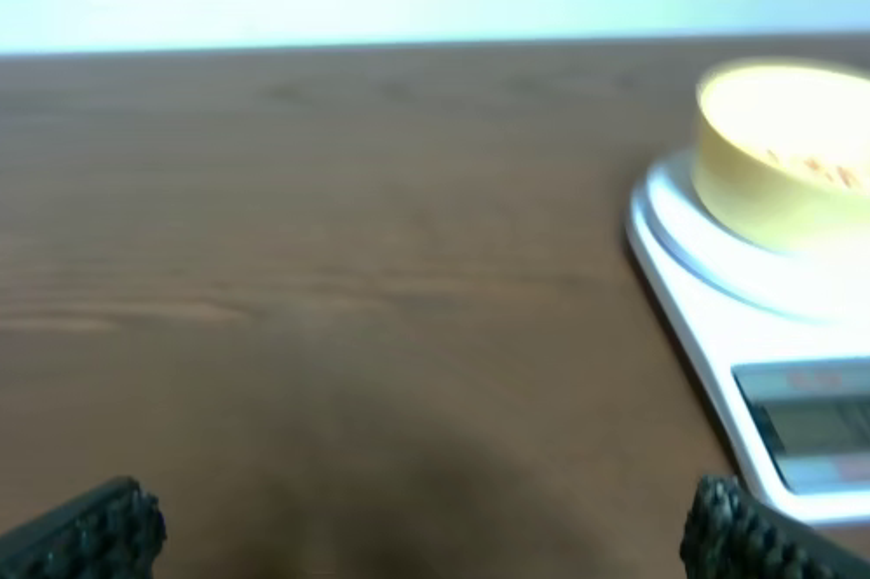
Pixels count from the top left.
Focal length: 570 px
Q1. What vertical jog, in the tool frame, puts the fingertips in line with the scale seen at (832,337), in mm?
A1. Move 45 mm down.

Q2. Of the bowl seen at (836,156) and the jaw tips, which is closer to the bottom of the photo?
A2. The jaw tips are closer to the bottom edge than the bowl seen at (836,156).

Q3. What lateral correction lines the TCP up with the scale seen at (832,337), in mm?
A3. Probably 178 mm right.

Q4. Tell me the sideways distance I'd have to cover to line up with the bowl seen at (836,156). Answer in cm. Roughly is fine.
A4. For the bowl seen at (836,156): 22 cm right.

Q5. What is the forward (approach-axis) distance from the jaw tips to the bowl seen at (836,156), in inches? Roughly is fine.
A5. I'd say 9 in.

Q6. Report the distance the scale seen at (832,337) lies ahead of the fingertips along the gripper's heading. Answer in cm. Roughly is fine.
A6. The scale seen at (832,337) is 15 cm ahead.

